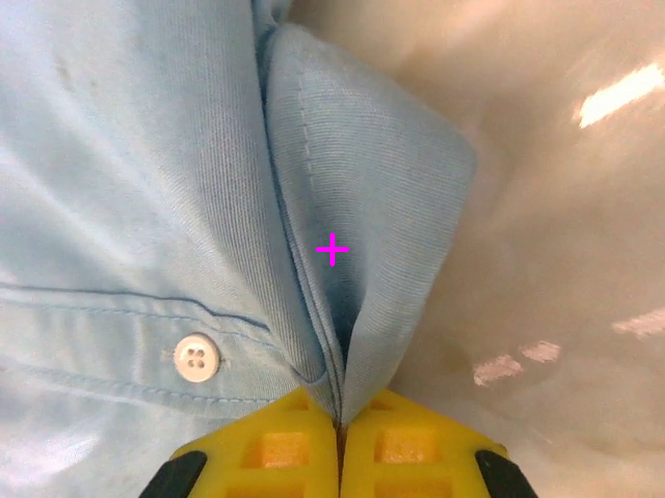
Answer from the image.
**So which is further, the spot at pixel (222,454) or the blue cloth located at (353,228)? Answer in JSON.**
{"value": "blue cloth located at (353,228)"}

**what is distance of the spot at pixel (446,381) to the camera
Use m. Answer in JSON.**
{"value_m": 0.127}

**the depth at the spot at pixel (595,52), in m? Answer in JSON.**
{"value_m": 0.093}

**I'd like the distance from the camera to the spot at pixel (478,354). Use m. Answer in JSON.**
{"value_m": 0.121}

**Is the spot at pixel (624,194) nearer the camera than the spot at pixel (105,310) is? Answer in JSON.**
{"value": true}

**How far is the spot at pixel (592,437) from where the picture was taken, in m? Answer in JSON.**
{"value_m": 0.115}

